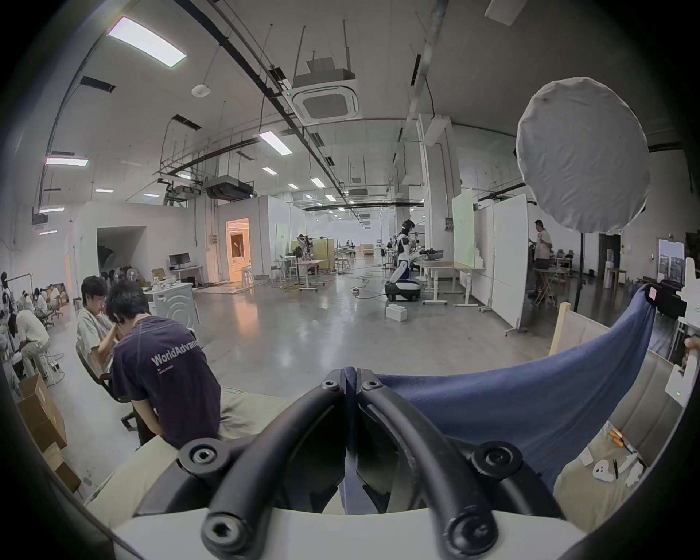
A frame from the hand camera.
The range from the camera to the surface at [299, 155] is 5.78 metres.
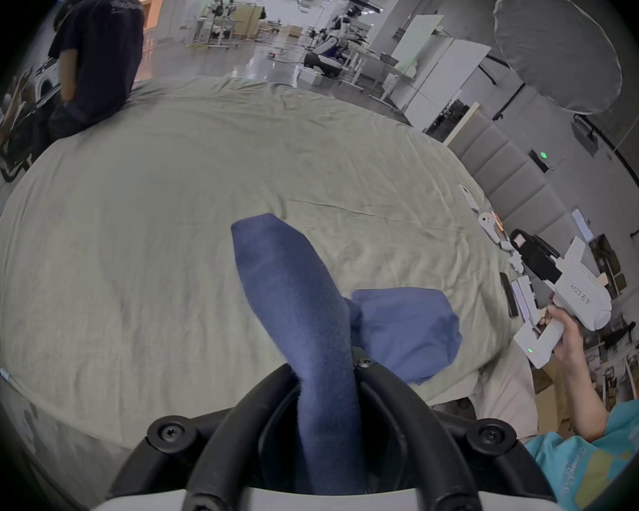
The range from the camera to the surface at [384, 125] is 0.81 metres.
